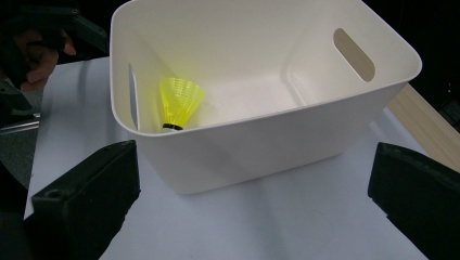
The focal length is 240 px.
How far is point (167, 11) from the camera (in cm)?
26.5
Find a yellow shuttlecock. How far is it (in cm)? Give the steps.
Location: (179, 102)
Edge pixels: (160, 104), (198, 105)
Size in pixels = √((198 − 160)² + (105 − 104)²) = 38 px
Real size ≈ 4.9 cm
Distance = focal length × real size ÷ size in pixels = 240 × 4.9 ÷ 38 = 30.9 cm
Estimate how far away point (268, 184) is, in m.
0.29
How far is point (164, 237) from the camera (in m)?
0.25
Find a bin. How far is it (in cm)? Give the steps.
Location: (303, 125)
Edge pixels: (111, 96), (393, 96)
Size in pixels = 393 − 111 = 282 px
Real size ≈ 22.8 cm
Distance = focal length × real size ÷ size in pixels = 240 × 22.8 ÷ 282 = 19.4 cm
